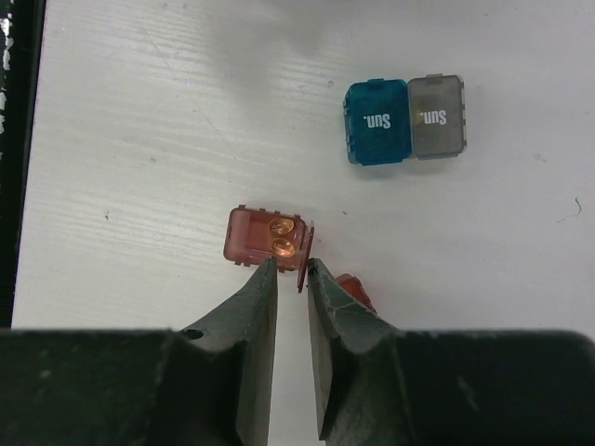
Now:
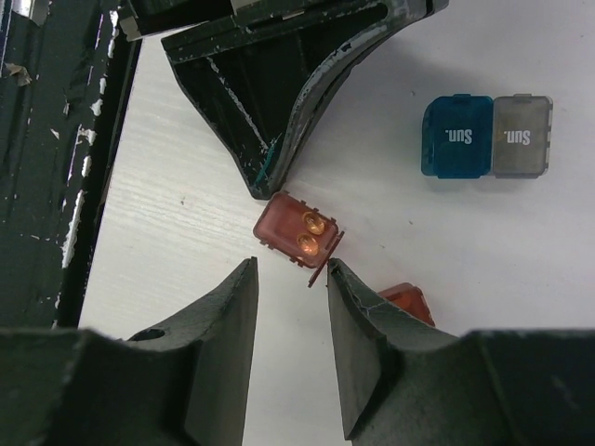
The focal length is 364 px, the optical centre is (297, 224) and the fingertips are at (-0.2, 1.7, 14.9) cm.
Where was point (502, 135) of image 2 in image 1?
[419, 117]
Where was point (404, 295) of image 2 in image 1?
[345, 286]
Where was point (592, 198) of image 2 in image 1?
[512, 170]
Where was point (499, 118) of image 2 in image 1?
[414, 100]
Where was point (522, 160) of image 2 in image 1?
[442, 140]
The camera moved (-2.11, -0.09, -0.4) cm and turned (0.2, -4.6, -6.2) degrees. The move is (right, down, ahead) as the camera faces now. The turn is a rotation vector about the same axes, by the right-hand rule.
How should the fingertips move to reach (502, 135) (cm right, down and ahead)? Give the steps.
In image 1: (419, 117)
Lens distortion: small
Corrected for the turn = (419, 117) rotated by (-0.2, 4.6, 6.2) degrees = (464, 131)
Parallax in x = 464 - 502 = -38 px
Pixels from centre = 464 - 297 = 167 px
Depth = (focal length × move right - pixels from centre × move ahead) / parallax = (364 × (-2.11) - 167 × (-0.4)) / (-38) = (-768.04 - (-66.8)) / (-38) = -701.24 / (-38) = 18.5 cm
Right of the camera ≈ 10.6 cm
Down from the camera ≈ -4.6 cm
From the fingertips = (right, down, depth) - fingertips = (10.6, -4.6, 18.5) - (-0.2, 1.7, 14.9) = (10.8, -6.3, 3.6) cm
Would the fingertips close on that exact spot? no
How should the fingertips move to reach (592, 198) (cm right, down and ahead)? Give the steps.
In image 1: (512, 170)
Lens distortion: small
Corrected for the turn = (512, 170) rotated by (-0.2, 4.6, 6.2) degrees = (558, 195)
Parallax in x = 558 - 592 = -34 px
Pixels from centre = 558 - 297 = 261 px
Depth = (focal length × move right - pixels from centre × move ahead) / parallax = (364 × (-2.11) - 261 × (-0.4)) / (-34) = (-768.04 - (-104.4)) / (-34) = -663.64 / (-34) = 19.5 cm
Right of the camera ≈ 16.0 cm
Down from the camera ≈ -1.4 cm
From the fingertips = (right, down, depth) - fingertips = (16.0, -1.4, 19.5) - (-0.2, 1.7, 14.9) = (16.2, -3.1, 4.6) cm
Would the fingertips close on that exact spot? no
